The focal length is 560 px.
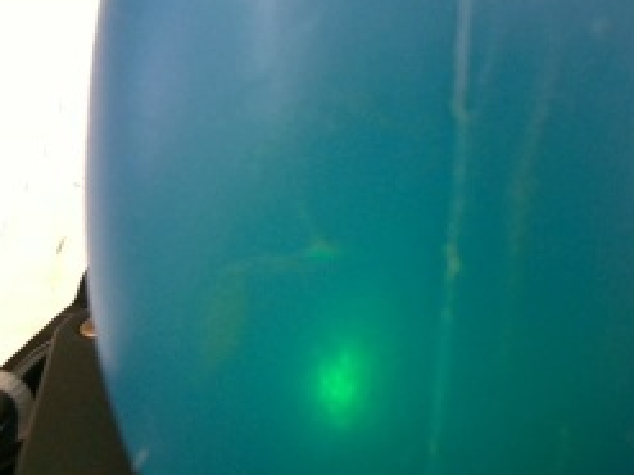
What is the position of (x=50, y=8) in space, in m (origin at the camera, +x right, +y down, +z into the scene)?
(-0.139, -0.120, 0.292)

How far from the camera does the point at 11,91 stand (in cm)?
26.2

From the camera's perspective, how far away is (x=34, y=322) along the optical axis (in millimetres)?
201

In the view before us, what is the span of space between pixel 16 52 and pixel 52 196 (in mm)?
97

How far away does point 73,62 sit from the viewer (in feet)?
0.888

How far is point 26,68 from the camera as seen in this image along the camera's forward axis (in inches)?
10.63

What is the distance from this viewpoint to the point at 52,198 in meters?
0.229

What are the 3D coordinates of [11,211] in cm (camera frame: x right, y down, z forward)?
(-12.1, -1.0, 22.6)

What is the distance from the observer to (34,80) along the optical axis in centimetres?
26.5

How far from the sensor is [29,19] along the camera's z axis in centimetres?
28.9

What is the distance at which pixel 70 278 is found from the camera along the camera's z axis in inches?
8.25

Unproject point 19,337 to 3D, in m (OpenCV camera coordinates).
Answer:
(-0.102, 0.034, 0.198)

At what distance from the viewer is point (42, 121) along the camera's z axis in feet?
0.824
